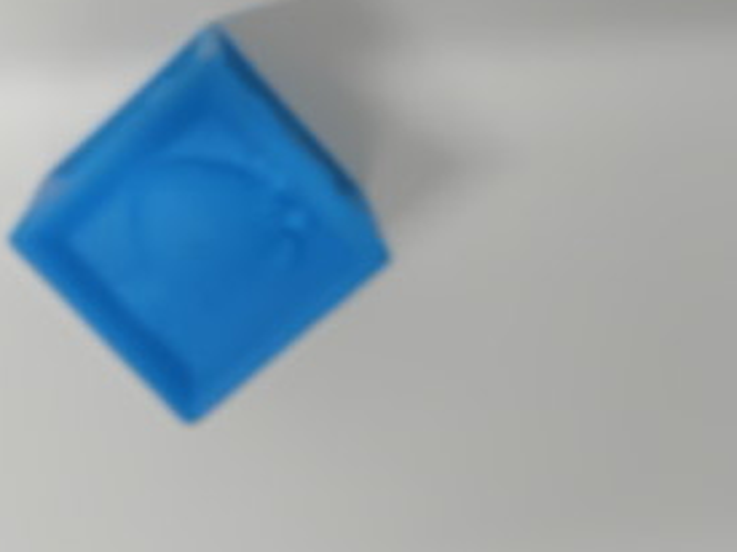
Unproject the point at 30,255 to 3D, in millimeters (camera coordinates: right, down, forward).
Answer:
(-65, -4, 257)

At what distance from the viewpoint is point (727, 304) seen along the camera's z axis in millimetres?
328

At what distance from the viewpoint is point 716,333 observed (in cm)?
33.0

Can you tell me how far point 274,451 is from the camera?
0.328 meters

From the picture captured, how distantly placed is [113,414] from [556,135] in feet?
0.398

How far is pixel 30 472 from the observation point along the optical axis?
12.73 inches

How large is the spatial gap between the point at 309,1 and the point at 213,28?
0.074ft

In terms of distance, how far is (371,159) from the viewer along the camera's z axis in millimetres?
311

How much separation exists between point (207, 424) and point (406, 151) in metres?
0.080

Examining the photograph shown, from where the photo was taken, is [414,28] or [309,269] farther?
[414,28]

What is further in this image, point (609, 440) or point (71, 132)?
point (609, 440)

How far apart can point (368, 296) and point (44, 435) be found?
0.280 ft

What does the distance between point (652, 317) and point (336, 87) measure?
92mm

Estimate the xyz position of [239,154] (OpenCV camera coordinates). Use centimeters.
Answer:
(-2.4, -2.3, 25.6)

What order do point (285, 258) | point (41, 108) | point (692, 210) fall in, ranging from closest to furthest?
point (285, 258) < point (41, 108) < point (692, 210)

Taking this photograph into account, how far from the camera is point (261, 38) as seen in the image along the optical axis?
0.988 ft

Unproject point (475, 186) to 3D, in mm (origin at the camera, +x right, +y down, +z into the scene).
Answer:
(24, -20, 315)

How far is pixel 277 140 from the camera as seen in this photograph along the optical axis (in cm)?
25.6

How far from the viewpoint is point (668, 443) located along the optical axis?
33.6cm

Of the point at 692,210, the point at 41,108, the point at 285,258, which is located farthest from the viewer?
the point at 692,210

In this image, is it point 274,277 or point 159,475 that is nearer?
point 274,277

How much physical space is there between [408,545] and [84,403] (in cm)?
8.8

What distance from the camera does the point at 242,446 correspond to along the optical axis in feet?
1.072
